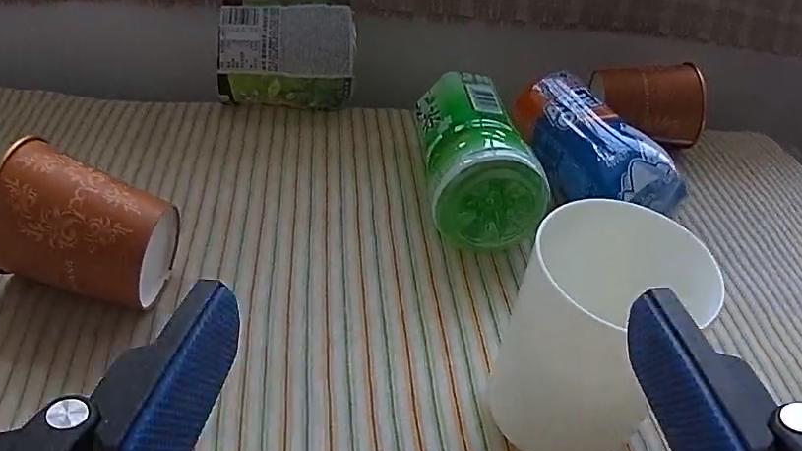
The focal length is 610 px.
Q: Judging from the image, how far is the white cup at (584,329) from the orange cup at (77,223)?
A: It's about 21.1 cm.
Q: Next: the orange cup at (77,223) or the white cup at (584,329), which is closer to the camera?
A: Pretty sure it's the white cup.
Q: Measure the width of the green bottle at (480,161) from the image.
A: Around 6.1 cm, I'd say.
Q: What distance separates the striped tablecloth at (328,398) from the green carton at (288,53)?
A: My estimate is 24.5 cm.
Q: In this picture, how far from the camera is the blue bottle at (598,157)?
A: Roughly 35.7 cm.
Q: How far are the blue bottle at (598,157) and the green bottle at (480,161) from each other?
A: approx 8.6 cm
